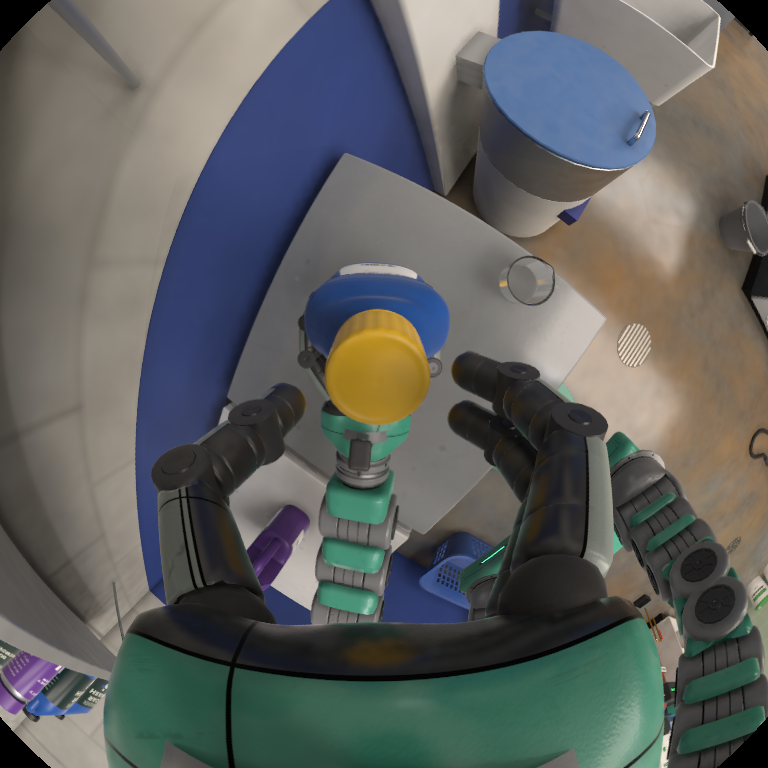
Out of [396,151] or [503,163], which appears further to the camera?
[396,151]

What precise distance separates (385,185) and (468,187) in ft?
3.02

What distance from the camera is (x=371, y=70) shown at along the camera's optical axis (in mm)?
349

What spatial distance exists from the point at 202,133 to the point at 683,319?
1.90 meters

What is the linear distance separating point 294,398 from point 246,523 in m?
0.88

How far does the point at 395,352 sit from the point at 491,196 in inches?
39.89

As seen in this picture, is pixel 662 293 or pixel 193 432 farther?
pixel 662 293

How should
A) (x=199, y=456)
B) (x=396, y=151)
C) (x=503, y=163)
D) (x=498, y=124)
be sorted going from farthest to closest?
(x=396, y=151)
(x=503, y=163)
(x=498, y=124)
(x=199, y=456)

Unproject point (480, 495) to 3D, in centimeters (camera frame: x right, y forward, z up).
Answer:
(52.0, 152.3, -60.1)

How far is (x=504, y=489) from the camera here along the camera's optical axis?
148.1 cm

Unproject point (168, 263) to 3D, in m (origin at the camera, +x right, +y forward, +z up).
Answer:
(-0.299, 0.329, 0.167)

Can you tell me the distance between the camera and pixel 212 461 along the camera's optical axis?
79mm

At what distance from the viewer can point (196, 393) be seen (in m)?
0.59

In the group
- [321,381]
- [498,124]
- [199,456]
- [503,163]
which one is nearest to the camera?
[199,456]

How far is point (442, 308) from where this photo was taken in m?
0.21

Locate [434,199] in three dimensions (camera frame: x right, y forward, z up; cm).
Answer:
(8.6, 45.1, 31.4)

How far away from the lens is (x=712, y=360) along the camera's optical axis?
0.98 meters

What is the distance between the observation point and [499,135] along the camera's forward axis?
0.48 metres

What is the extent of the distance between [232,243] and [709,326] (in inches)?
81.11

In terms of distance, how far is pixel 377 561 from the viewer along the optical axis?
1.025 feet

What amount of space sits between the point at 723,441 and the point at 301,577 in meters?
2.43

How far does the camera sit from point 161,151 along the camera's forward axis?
0.670 feet

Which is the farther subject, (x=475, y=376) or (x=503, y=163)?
(x=503, y=163)
